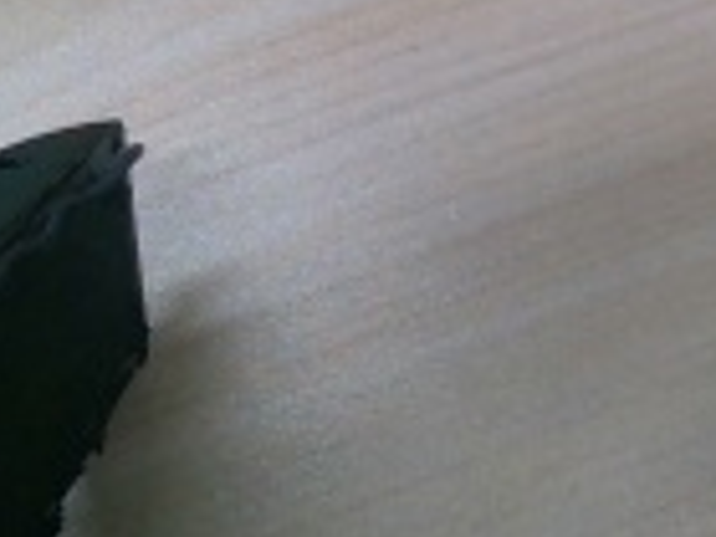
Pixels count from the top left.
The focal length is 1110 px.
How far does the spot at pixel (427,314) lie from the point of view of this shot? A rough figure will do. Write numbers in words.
four inches

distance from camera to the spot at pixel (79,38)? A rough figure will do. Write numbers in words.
five inches

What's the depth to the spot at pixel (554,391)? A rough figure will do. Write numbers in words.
four inches

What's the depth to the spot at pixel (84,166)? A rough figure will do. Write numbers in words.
three inches

